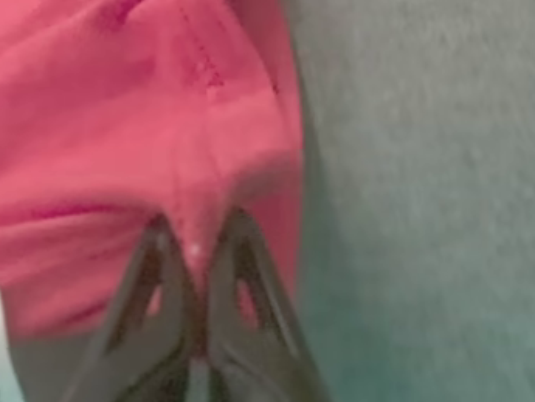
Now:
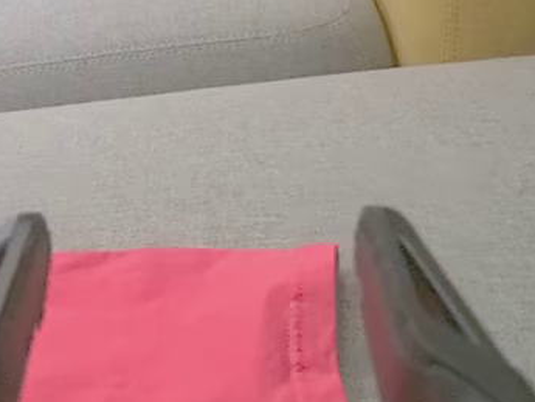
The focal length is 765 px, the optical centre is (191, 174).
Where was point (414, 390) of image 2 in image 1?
on the gripper
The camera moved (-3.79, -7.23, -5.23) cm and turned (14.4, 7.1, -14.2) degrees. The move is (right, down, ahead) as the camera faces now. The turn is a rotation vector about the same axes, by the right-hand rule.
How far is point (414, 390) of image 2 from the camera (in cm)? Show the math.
Match in image 1: it moves with the camera, so can't triangulate
Depth ≈ 8.6 cm
